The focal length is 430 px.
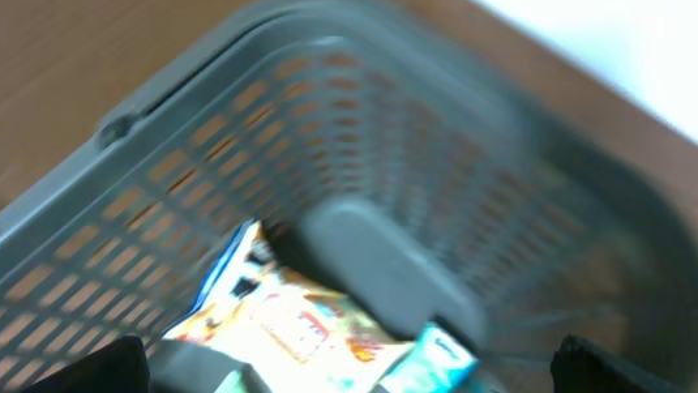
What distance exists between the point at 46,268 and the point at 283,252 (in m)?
0.237

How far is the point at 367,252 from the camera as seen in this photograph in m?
0.459

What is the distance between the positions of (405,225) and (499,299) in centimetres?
12.0

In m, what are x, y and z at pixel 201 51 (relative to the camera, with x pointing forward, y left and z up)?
(0.268, 0.093, 0.091)

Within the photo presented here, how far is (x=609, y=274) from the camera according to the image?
23.9cm

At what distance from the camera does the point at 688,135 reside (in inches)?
19.37

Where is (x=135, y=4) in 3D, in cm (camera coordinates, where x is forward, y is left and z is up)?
(41.4, 20.8, 18.7)

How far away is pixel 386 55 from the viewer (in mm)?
271

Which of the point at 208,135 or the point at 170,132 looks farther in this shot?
the point at 208,135

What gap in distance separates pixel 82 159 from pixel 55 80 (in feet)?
0.636

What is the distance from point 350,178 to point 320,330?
15.5 centimetres

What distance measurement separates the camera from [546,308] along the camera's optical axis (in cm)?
31.6

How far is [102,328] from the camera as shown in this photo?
33.5 centimetres

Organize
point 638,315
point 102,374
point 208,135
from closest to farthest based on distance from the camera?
point 102,374
point 638,315
point 208,135

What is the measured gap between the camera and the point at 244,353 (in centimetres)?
38.9

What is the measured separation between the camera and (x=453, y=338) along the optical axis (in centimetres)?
39.9

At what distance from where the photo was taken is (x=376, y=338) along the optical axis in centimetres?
39.7

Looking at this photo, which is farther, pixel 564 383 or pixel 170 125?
pixel 170 125

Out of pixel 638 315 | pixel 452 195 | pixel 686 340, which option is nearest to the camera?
pixel 686 340

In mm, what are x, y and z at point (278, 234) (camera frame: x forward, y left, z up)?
(456, 76, -41)

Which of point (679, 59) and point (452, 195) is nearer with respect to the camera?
point (452, 195)

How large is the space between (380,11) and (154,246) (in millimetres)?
233

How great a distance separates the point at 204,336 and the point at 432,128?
0.919 feet
